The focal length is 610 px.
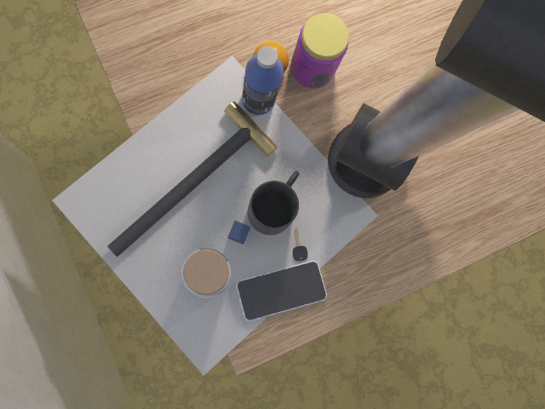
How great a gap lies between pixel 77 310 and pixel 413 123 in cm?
112.2

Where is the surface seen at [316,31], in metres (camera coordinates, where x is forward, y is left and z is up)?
(0.971, -0.070, 0.276)

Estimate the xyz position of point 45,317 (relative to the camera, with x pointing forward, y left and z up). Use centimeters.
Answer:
(120.5, 45.0, -22.4)

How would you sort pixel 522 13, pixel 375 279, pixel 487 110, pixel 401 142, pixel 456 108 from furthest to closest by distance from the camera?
pixel 375 279 → pixel 401 142 → pixel 456 108 → pixel 487 110 → pixel 522 13

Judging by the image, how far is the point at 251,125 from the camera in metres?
1.05

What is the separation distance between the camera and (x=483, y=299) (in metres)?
1.81

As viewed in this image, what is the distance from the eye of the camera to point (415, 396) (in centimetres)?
174.6

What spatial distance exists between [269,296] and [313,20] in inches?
17.99

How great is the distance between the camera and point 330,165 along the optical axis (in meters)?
1.05

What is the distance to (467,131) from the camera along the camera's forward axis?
59.7 centimetres

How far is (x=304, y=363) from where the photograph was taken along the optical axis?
173.3 cm

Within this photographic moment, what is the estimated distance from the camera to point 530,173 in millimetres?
1110

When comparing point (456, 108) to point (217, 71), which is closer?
point (456, 108)

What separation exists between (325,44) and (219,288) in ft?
1.37

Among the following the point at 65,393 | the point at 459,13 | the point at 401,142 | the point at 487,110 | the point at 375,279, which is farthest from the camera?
the point at 65,393

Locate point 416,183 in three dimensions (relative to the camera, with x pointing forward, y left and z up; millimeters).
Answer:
(1087, -258, 37)

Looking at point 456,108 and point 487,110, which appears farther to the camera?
point 456,108

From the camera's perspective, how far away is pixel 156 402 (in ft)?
5.51

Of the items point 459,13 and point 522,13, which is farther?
point 459,13

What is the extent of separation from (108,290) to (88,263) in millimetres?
95

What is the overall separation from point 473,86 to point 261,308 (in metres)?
0.63

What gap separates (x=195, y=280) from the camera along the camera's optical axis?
91.5cm

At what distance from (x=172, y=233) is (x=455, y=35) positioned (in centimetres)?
70.2
